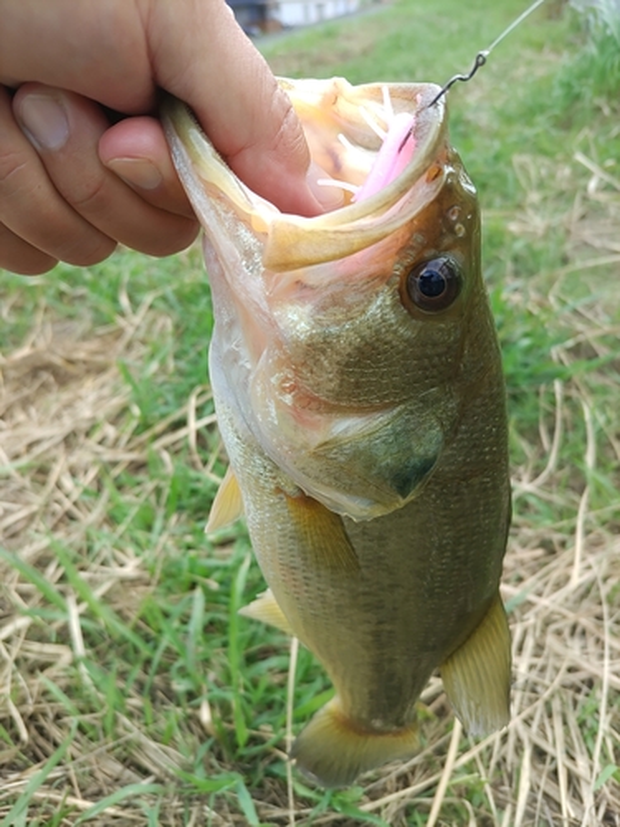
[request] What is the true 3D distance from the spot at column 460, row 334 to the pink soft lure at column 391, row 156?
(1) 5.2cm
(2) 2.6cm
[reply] 1
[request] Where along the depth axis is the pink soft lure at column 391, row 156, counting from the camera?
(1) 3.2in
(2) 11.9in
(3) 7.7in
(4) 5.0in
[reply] 2
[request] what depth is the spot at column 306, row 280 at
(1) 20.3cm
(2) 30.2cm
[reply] 2
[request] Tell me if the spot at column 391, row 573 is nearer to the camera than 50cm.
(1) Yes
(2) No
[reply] 1
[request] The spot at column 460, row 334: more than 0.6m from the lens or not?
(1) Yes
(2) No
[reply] 2
